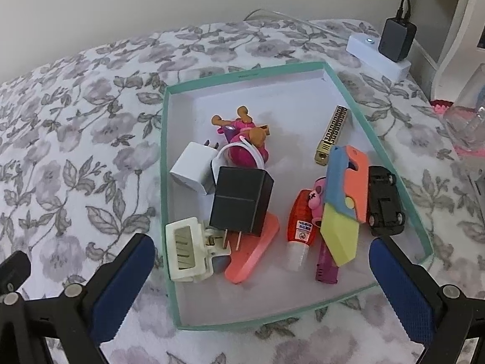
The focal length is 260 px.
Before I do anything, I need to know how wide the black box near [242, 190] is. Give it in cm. 4.4 cm
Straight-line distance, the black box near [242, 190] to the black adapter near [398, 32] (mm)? 331 mm
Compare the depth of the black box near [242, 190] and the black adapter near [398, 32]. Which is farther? the black adapter
